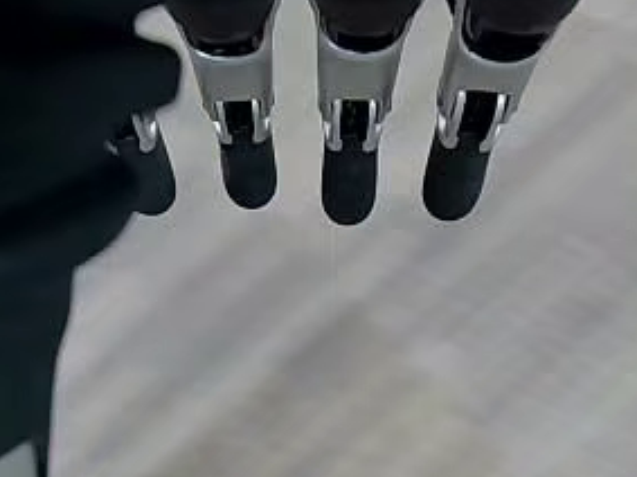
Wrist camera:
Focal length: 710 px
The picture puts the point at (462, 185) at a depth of 8.5 inches.
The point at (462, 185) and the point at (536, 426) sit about 18.3 inches from each other.
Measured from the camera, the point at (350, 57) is 5.7 inches away.
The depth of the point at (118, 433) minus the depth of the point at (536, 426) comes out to 8.4 inches.
